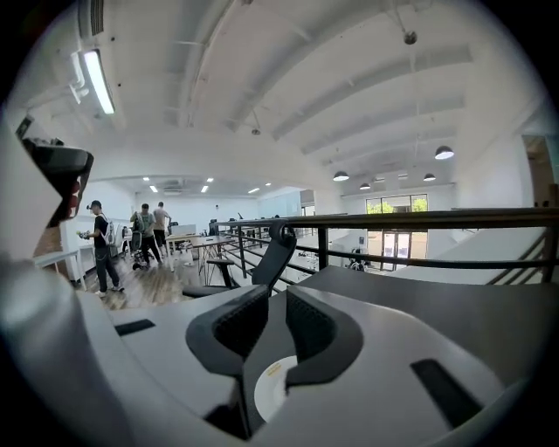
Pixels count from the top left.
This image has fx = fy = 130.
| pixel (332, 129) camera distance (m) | 3.60 |
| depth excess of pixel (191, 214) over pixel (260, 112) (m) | 3.05 |
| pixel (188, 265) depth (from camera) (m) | 2.97 |
